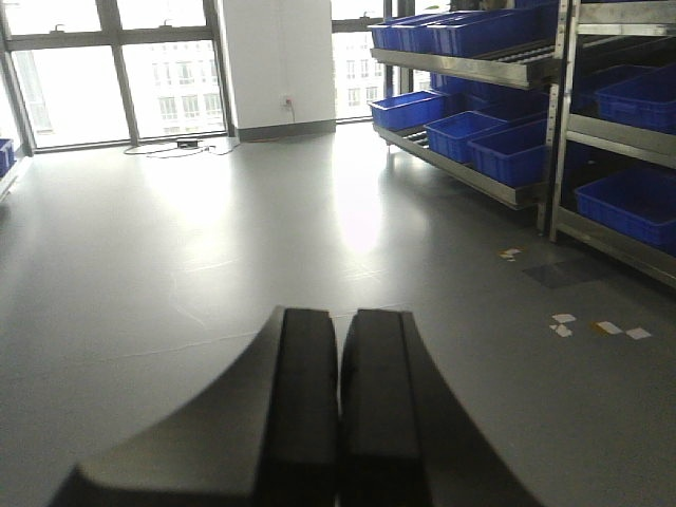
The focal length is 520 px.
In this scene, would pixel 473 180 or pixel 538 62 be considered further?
pixel 473 180

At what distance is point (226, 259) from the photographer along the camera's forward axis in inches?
91.75

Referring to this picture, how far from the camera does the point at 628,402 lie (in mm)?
1346

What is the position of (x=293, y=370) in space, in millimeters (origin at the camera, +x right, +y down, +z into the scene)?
(-6, 26, 97)

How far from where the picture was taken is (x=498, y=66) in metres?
2.287

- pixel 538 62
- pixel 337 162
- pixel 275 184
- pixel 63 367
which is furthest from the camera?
pixel 337 162

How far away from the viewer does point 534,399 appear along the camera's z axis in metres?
1.378

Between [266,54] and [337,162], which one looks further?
[266,54]

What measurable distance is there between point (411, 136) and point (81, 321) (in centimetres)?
234.3

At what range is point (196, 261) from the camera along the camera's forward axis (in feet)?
7.660

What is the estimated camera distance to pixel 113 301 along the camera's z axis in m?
2.039

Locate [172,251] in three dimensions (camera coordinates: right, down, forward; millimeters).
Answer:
(-702, 99, 2439)

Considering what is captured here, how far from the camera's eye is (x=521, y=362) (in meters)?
1.528

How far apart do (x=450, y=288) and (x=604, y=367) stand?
0.599 metres

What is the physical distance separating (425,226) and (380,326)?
2.483 m

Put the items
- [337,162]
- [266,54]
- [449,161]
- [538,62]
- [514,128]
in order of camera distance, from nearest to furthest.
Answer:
[538,62] → [514,128] → [449,161] → [337,162] → [266,54]

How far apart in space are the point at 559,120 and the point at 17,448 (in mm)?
2146

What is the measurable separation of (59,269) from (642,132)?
2365 mm

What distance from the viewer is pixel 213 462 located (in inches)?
2.67

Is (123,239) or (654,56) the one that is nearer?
(654,56)

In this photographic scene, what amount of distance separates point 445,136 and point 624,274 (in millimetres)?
1200

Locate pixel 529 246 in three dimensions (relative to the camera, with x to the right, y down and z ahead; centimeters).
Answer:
(88.9, 6.9, 226.4)

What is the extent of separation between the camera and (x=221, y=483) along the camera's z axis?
2.50 inches
